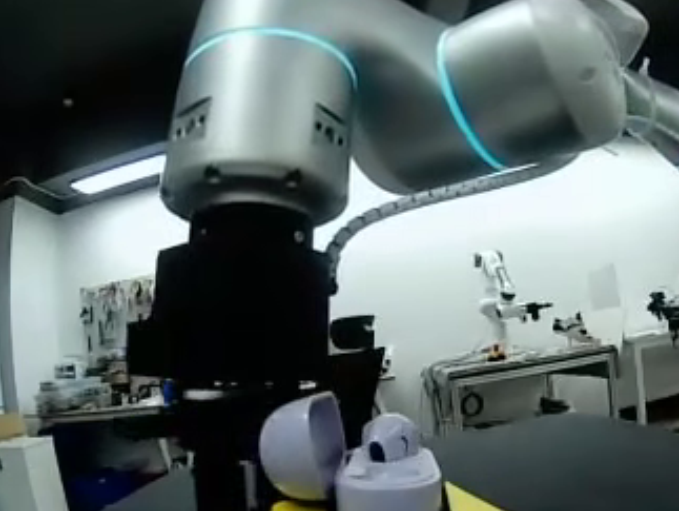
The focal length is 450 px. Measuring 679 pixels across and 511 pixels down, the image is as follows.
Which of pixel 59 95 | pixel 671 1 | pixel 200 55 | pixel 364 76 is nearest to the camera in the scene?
pixel 200 55

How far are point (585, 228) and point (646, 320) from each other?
0.873m

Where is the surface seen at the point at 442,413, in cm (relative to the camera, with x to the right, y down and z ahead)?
(58.5, 90.2, 238.3)

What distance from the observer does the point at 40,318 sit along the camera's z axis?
3.136 m

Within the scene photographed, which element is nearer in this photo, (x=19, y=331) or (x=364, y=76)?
(x=364, y=76)

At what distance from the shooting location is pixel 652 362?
273.4cm

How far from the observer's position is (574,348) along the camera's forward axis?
218.3 cm

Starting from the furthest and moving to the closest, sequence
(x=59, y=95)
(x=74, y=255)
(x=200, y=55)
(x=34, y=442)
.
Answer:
(x=74, y=255)
(x=59, y=95)
(x=34, y=442)
(x=200, y=55)

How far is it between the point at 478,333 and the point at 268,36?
2956 millimetres

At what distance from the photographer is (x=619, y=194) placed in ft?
10.148

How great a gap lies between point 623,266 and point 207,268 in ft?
11.561

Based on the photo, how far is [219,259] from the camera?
187 mm

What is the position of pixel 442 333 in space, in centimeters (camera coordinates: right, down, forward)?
(70.1, 52.7, 293.6)

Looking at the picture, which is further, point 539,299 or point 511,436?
point 539,299

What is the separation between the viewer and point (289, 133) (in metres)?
0.185

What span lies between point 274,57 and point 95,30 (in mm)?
3289

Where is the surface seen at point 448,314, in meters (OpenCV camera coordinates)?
(0.751, 0.400, 2.970)

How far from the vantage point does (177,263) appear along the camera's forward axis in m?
0.195

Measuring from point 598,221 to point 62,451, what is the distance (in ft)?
14.391

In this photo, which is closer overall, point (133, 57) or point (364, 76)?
point (364, 76)

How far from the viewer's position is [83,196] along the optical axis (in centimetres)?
358.7

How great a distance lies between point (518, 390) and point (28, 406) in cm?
373.1

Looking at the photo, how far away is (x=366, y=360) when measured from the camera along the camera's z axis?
194.8 centimetres
